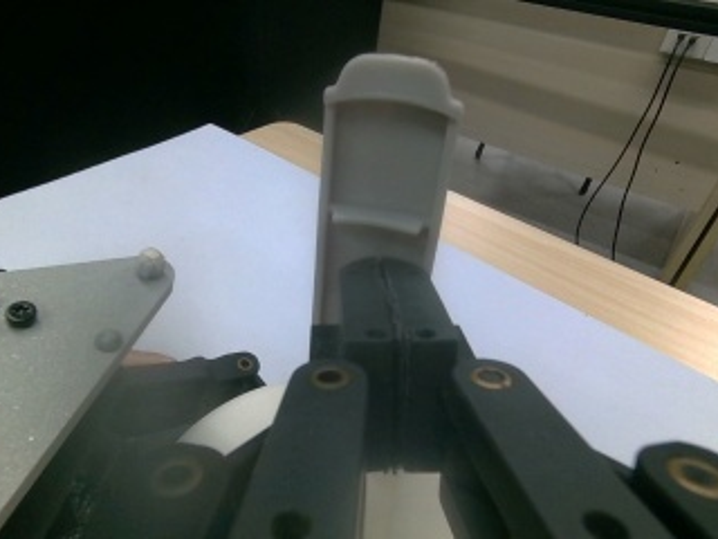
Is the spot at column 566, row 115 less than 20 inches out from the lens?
No.
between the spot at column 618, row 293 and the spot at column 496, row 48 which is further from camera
spot at column 496, row 48
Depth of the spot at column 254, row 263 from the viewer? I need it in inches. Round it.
13
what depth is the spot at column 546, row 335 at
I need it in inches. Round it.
12
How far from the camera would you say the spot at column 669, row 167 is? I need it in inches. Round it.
49
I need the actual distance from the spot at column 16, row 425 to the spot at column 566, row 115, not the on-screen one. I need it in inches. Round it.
57
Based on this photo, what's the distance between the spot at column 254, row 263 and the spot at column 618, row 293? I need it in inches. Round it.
10
